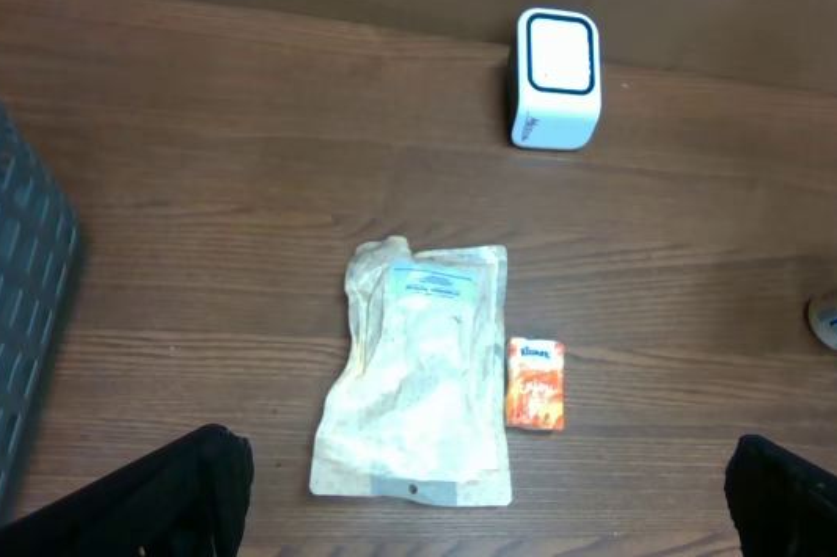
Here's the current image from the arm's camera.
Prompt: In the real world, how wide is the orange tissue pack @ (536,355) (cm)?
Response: 4.8 cm

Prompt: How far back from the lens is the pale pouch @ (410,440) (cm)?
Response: 40.0 cm

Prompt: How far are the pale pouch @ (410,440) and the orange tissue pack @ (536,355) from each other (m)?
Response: 0.127 m

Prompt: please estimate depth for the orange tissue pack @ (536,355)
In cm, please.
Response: 44.4 cm

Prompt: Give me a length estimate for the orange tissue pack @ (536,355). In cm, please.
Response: 7.5 cm

